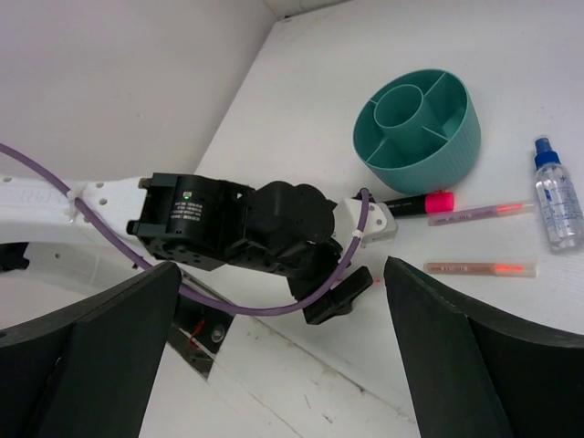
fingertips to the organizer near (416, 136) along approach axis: 27.4 cm
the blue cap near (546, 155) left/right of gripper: right
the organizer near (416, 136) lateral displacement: right by 15.4 cm
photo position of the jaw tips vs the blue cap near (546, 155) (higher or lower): lower
